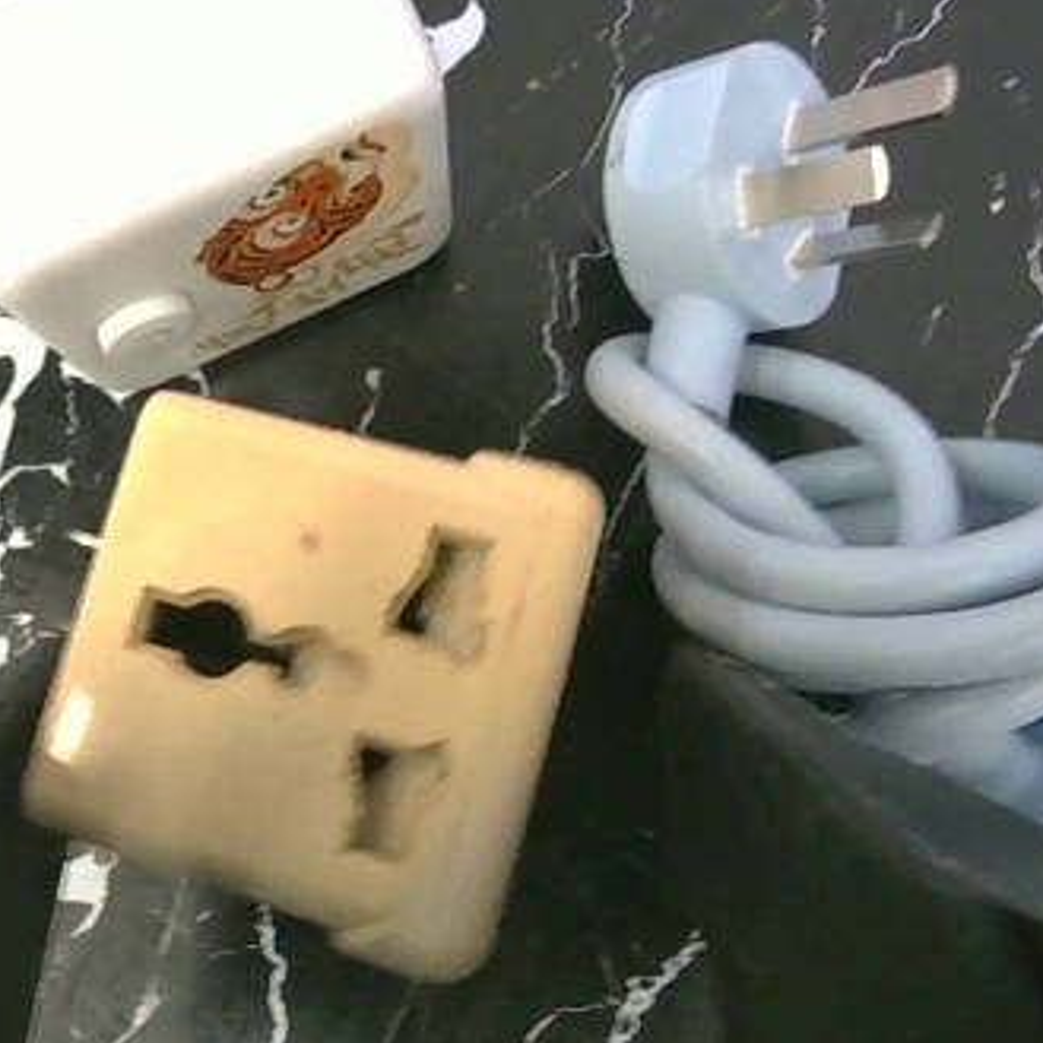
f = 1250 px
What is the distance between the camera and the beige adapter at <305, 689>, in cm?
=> 12 cm
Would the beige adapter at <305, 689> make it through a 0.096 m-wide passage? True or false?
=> True
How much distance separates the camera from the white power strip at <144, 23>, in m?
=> 0.13 m
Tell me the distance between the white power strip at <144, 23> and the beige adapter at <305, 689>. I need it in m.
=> 0.07 m
